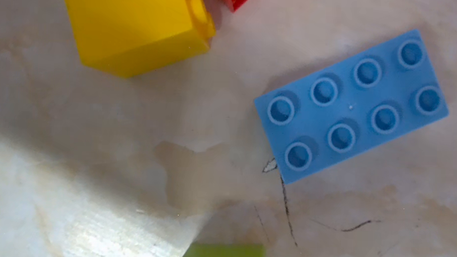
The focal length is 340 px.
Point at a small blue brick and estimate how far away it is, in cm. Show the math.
Pixel: (372, 98)
Opposite edges: (270, 142), (434, 71)
Size in the image = √((434 − 270)² + (142 − 71)²) = 179 px
True size ≈ 6.3 cm
Distance = focal length × true size / size in the image = 340 × 6.3 / 179 = 12.0 cm
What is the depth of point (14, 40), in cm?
14.3
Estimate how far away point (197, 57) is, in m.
0.141
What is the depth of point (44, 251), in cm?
14.4
